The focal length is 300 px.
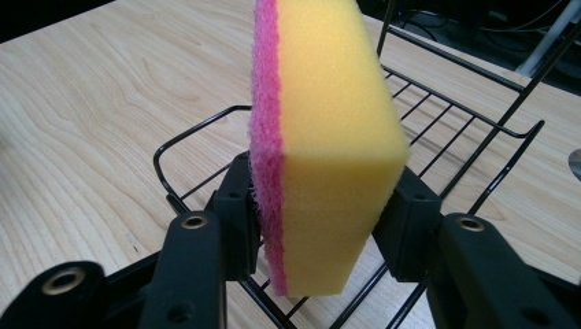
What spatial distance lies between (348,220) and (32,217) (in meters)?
0.244

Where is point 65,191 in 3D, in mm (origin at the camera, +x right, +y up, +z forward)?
(-167, -20, 220)

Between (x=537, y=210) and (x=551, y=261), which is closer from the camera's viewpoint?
(x=551, y=261)

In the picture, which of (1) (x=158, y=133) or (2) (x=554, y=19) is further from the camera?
(2) (x=554, y=19)

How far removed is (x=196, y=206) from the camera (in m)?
0.209

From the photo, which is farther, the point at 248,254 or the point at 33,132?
the point at 33,132

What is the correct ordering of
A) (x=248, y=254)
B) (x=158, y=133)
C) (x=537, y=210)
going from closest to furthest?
(x=248, y=254)
(x=537, y=210)
(x=158, y=133)

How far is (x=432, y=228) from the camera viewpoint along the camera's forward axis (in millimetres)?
74

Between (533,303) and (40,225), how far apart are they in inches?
10.37

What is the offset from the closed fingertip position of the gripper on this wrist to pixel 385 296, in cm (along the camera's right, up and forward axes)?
(4.7, -7.0, 5.9)

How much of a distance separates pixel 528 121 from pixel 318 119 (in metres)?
0.291

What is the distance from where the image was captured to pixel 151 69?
0.309 meters

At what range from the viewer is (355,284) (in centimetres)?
17.5

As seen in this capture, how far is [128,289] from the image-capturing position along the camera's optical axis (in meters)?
0.064

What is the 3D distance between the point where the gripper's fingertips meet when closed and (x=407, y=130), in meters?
0.169

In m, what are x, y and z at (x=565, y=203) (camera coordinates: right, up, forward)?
(0.192, -0.027, 0.207)

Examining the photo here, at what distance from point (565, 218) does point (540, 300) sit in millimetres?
209

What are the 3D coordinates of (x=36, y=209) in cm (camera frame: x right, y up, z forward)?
(-18.2, -3.2, 21.1)

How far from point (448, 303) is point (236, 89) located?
259mm

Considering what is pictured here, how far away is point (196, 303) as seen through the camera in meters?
0.049

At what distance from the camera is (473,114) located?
21.4cm

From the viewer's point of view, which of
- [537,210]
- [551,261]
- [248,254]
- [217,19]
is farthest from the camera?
[217,19]

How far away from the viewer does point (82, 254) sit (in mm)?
190

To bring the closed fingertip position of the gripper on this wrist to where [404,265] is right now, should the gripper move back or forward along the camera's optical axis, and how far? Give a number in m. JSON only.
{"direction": "back", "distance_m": 0.034}

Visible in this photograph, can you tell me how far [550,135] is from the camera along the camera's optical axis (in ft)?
0.805

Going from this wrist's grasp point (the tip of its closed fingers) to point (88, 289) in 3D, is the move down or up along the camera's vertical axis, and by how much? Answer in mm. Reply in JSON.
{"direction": "down", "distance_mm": 17}

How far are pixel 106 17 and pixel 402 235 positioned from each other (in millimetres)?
451
